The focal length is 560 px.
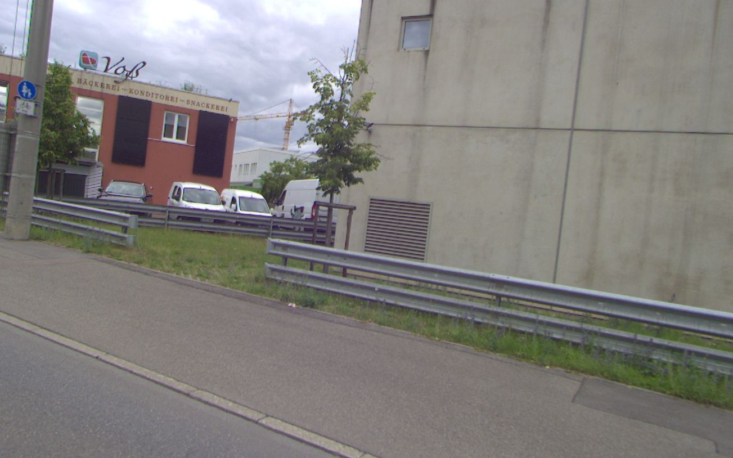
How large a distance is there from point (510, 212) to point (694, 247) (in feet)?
11.1

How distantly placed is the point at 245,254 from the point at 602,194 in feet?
29.5

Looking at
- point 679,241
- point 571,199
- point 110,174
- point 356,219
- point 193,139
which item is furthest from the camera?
point 193,139

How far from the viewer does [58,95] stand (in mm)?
16328

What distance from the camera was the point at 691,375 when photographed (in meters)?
6.63

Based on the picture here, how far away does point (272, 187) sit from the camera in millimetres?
35139

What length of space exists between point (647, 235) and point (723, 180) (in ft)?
5.16

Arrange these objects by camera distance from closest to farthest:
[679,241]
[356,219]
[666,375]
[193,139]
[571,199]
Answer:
[666,375]
[679,241]
[571,199]
[356,219]
[193,139]

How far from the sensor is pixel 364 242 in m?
14.0

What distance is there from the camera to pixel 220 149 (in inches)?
1220

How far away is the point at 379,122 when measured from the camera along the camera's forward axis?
1388cm

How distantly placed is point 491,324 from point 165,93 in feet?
85.9

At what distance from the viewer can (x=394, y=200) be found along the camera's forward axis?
13706 millimetres

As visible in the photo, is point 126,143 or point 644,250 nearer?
point 644,250

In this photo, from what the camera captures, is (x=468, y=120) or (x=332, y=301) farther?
(x=468, y=120)

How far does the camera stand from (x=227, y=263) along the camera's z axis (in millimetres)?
13094

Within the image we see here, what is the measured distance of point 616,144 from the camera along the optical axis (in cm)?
1176

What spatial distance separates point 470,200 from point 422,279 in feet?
14.5

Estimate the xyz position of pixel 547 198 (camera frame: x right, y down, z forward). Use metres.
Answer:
(3.80, -0.62, 12.25)

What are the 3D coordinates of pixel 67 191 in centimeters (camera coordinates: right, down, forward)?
(-1014, -123, 1791)

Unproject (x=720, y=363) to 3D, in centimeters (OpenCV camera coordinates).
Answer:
(425, 156, 722)

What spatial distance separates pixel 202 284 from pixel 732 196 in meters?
9.78

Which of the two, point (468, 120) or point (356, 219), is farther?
point (356, 219)
